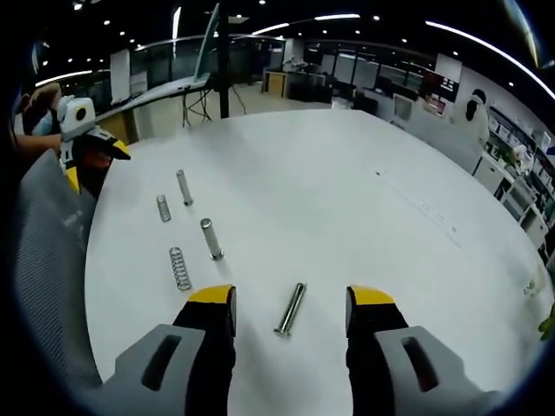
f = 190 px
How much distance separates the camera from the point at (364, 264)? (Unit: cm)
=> 21.1
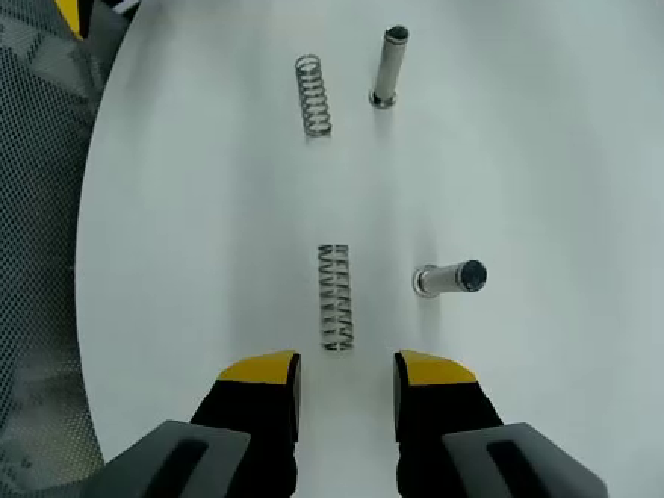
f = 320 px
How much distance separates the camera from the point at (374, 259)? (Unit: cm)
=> 16.2
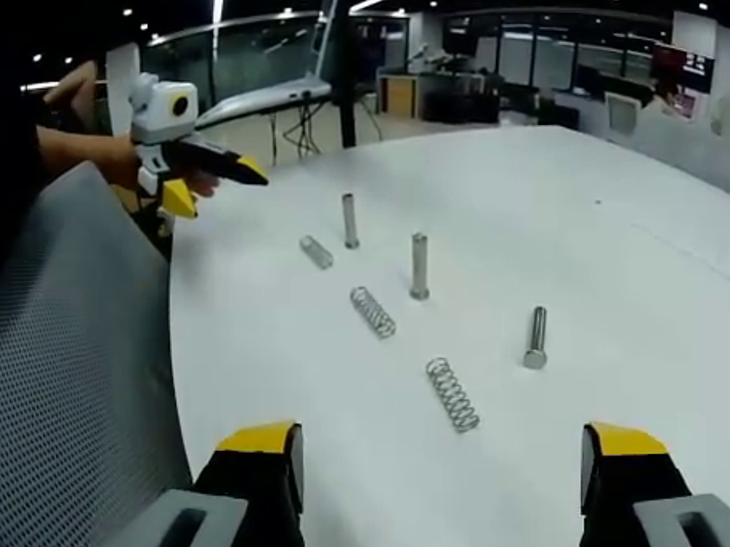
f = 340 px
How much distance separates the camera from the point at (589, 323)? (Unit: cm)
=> 23.9
